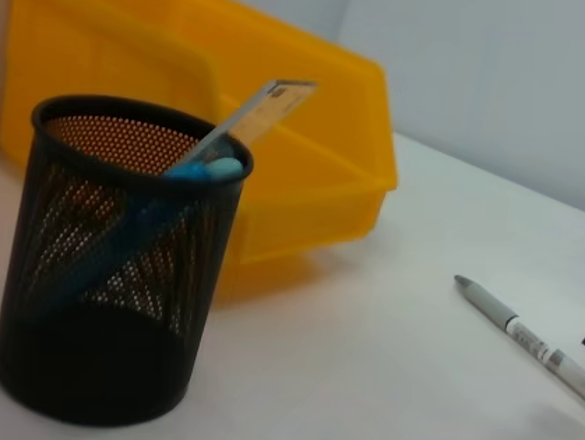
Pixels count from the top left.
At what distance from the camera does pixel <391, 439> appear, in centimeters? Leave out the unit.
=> 36.9
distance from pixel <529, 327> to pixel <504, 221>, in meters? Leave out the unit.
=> 0.190
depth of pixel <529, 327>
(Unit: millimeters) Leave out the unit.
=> 516
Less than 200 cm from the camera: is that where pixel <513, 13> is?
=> Yes.
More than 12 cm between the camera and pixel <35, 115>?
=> Yes.
